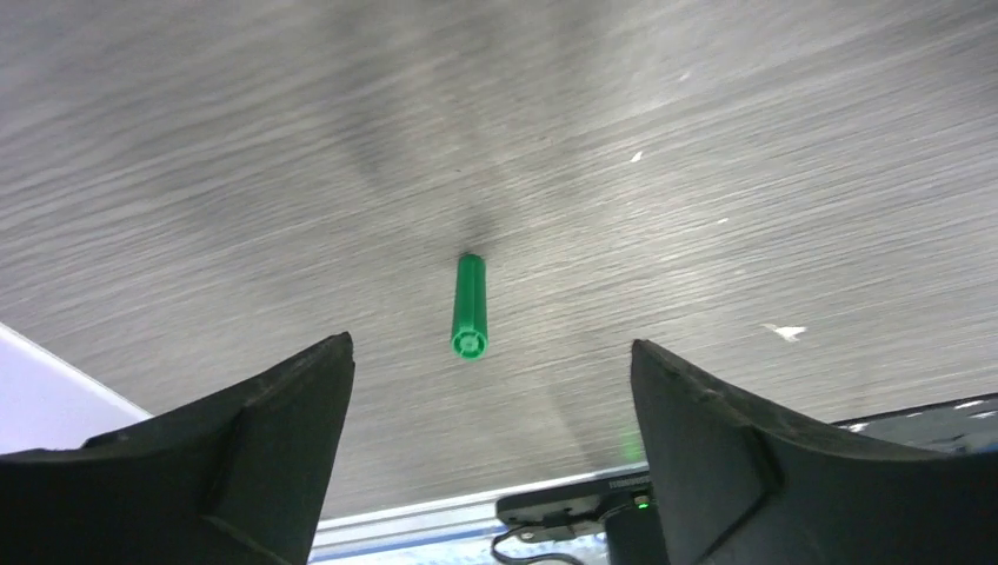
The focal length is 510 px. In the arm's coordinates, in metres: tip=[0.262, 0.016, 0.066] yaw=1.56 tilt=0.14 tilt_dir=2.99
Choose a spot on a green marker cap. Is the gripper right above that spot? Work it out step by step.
Green marker cap: at (468, 330)
Where the gripper would land: (489, 239)
Error right in the picture ≈ -0.007 m
Error up in the picture ≈ -0.010 m
Picture right, in the arm's axes = (cos(yaw), sin(yaw)) = (cos(1.56), sin(1.56)) = (0.011, 1.000)
Picture up, in the arm's axes = (-sin(yaw), cos(yaw)) = (-1.000, 0.011)
Move = error right · picture right + error up · picture up = -0.007 · (0.011, 1.000) + (-0.010) · (-1.000, 0.011) = (0.010, -0.007) m
New position = tip + move = (0.262, 0.016) + (0.010, -0.007) = (0.272, 0.009) m
Distance to move = √(0.010² + (-0.007)²) = 0.012 m
Lined up (within 0.02 m)? 0.012 < 0.02, so yes
